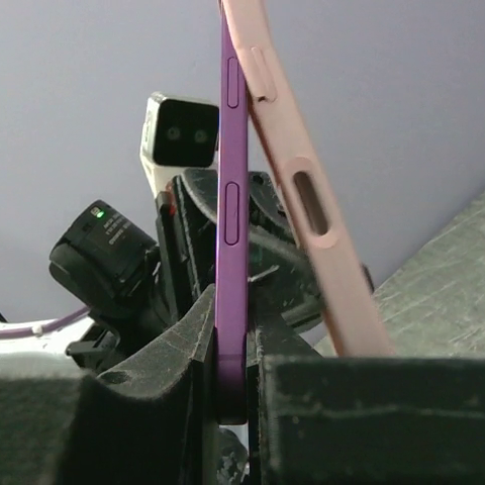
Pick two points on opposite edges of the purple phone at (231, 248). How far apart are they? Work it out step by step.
Actual size ≈ 10.3 cm
Edge pixels: (229, 423), (234, 51)
Size in pixels = √((234 − 229)² + (423 − 51)²) = 372 px
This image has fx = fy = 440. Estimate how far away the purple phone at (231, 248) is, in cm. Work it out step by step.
Depth = focal length × actual size ÷ size in pixels = 440 × 10.3 ÷ 372 = 12.2 cm
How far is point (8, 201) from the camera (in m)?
0.694
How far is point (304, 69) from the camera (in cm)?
65.7
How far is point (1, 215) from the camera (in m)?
0.699
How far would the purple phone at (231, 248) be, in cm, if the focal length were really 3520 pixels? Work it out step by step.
Depth = focal length × actual size ÷ size in pixels = 3520 × 10.3 ÷ 372 = 97.5 cm
